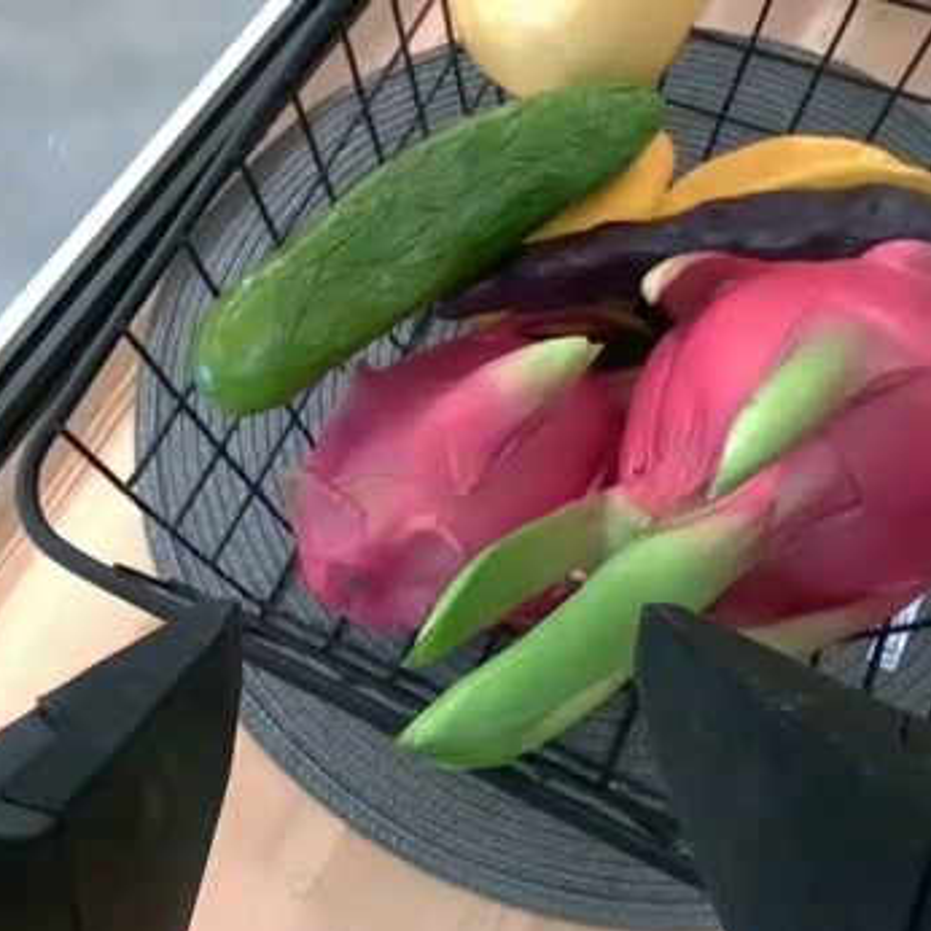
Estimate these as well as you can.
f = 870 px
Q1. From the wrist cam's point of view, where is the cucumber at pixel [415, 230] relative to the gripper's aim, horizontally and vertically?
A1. 0.0 inches left, 1.6 inches up

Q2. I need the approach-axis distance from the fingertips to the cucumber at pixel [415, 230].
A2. 5.8 inches

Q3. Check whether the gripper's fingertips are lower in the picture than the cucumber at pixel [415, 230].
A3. yes

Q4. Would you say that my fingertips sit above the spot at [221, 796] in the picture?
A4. yes

